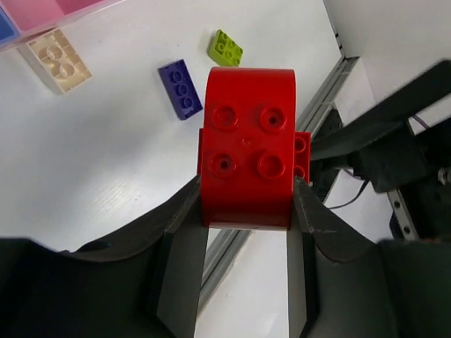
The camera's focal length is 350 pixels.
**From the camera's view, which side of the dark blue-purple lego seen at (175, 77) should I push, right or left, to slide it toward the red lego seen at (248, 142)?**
left

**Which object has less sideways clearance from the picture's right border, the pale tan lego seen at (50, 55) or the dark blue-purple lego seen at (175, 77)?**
the dark blue-purple lego

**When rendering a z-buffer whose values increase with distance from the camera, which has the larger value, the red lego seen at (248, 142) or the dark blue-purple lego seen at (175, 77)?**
the dark blue-purple lego

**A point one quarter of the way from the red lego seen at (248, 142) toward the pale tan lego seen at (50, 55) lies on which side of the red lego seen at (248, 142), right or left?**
left

